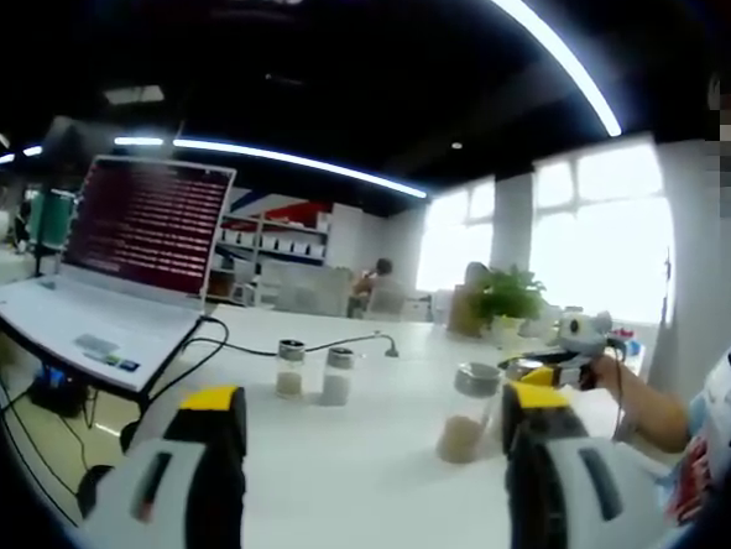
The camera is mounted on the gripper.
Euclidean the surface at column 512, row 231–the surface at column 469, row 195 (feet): 3.7
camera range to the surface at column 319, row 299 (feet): 5.6
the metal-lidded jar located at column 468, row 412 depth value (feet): 0.8
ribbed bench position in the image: ribbed bench not visible
